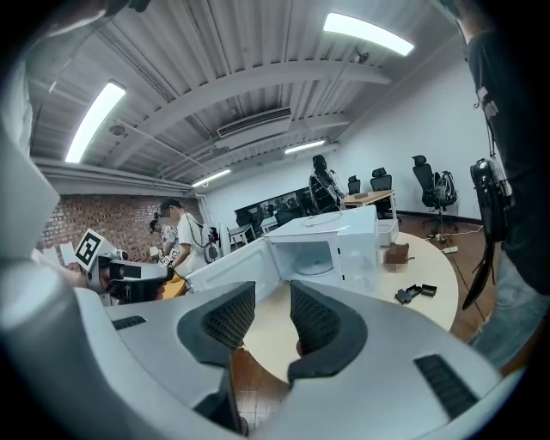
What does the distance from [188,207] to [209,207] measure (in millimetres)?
747

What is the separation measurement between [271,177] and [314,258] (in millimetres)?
4138

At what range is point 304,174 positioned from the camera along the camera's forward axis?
14.602 ft

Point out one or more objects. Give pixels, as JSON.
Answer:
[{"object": "microwave", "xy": [335, 241]}]

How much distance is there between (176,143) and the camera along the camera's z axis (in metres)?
2.136

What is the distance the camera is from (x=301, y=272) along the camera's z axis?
566mm

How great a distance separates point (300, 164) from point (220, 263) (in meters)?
4.620

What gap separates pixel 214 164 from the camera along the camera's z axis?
360.1cm

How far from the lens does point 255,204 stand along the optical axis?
4554mm

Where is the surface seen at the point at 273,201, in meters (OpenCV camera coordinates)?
(0.015, -0.586, 4.536)

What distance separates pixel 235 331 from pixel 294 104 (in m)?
3.309

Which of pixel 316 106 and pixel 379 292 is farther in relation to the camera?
pixel 316 106

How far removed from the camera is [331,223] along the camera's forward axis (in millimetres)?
438

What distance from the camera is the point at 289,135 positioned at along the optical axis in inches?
119.15

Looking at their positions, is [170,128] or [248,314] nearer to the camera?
[248,314]

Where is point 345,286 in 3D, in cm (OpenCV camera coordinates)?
(24.9, 23.8, 38.6)

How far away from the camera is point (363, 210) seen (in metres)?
0.444

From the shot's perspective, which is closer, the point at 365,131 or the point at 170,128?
the point at 170,128
